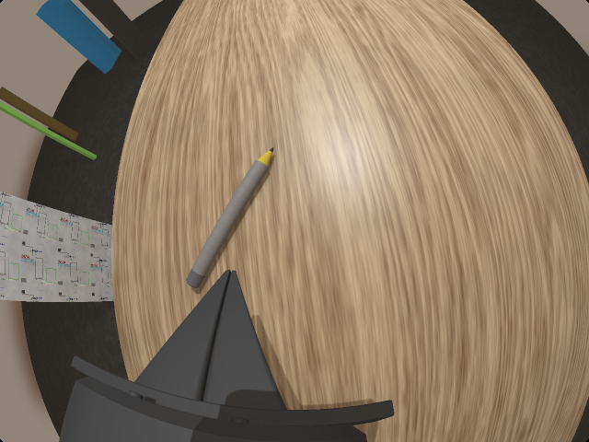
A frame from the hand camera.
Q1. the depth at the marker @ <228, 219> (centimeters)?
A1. Close to 15.9 cm.

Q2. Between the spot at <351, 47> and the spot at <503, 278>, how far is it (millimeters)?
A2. I get 257 mm.

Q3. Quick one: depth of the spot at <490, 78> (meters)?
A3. About 0.148 m from the camera.

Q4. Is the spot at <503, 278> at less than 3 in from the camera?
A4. no

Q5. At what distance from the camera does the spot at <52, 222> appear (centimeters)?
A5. Roughly 60.8 cm.

